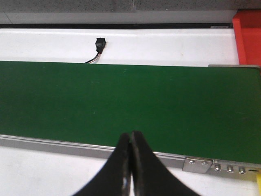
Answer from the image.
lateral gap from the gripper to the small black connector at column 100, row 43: left 8 cm
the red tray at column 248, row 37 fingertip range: 44 cm
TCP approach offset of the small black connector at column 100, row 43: 39 cm
